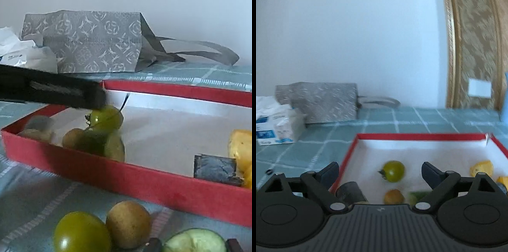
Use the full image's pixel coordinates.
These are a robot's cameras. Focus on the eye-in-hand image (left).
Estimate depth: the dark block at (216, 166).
21.2 cm
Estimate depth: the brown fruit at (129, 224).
19.0 cm
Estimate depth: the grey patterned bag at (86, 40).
63.7 cm
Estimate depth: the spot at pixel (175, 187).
21.4 cm
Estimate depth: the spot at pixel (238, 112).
36.1 cm
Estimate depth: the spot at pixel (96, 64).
63.1 cm
